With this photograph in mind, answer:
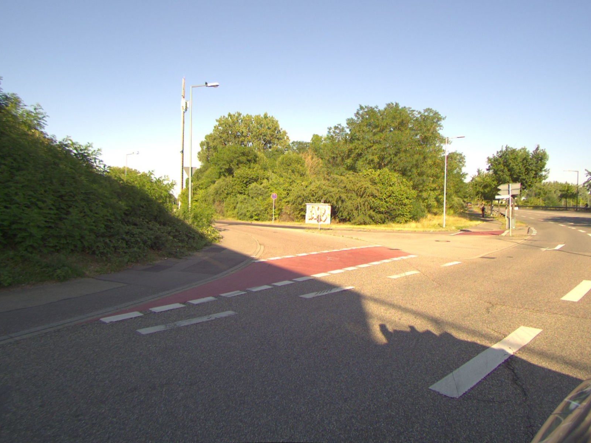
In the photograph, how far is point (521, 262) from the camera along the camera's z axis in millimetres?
11548

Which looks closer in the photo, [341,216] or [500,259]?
[500,259]

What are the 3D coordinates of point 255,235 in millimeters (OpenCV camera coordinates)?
(-2148, 704, 19330)

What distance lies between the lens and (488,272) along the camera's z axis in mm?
9530

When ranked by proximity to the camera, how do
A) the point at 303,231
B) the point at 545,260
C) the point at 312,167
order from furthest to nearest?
1. the point at 312,167
2. the point at 303,231
3. the point at 545,260

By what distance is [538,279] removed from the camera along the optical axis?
8838 mm

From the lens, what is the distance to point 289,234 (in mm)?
20522

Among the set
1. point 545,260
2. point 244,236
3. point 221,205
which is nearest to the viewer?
point 545,260

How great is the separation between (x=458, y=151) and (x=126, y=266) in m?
45.2

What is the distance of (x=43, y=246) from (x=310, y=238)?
12.8 meters

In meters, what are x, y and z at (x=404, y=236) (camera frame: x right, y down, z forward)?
(6.37, 0.84, 21.74)

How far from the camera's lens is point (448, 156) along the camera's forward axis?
43.4m

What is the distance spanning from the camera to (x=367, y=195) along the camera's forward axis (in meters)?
36.3

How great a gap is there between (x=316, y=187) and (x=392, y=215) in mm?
8393

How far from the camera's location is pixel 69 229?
26.2 ft

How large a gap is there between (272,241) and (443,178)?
3363 centimetres

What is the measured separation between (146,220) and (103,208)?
3.30 meters

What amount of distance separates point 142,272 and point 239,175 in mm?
38620

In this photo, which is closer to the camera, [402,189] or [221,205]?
[402,189]

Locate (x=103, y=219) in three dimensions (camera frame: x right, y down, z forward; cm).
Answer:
(-521, -4, 978)

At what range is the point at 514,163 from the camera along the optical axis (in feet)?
120

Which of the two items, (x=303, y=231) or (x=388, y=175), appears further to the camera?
(x=388, y=175)

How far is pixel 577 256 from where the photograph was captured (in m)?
13.4
